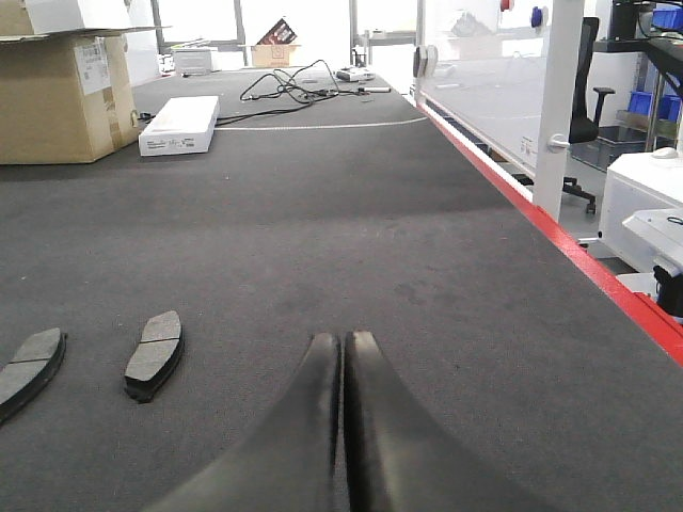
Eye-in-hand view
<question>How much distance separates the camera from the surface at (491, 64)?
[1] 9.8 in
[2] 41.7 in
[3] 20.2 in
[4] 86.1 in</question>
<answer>2</answer>
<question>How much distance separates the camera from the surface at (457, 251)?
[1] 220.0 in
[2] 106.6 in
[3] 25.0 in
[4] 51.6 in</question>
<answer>3</answer>
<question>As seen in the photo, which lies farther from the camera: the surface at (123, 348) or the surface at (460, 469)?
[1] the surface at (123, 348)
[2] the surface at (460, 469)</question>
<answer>1</answer>
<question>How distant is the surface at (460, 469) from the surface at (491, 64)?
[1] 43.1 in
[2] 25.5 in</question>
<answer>1</answer>
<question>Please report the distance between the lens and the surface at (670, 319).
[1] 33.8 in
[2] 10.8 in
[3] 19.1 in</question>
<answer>3</answer>
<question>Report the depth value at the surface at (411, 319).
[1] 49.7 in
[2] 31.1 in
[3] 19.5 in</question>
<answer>3</answer>
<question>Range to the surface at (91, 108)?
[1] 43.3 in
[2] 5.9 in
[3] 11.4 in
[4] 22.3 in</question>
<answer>1</answer>
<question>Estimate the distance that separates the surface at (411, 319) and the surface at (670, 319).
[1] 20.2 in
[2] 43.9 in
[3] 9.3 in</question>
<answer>3</answer>
